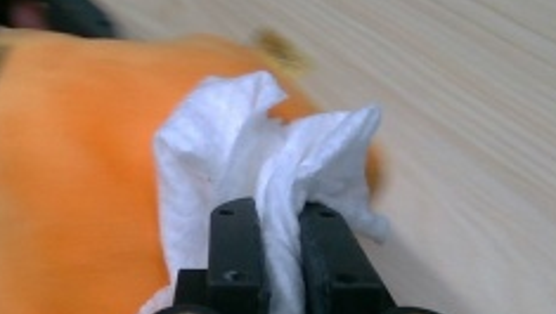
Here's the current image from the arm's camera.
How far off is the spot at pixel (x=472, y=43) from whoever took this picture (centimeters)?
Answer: 27 cm
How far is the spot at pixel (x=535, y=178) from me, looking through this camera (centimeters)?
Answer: 21 cm
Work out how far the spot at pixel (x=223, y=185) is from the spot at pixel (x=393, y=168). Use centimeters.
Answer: 13 cm
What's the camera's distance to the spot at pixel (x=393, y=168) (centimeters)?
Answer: 22 cm
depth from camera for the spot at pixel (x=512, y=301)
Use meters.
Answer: 0.18 m
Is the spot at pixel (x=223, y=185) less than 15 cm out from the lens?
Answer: yes
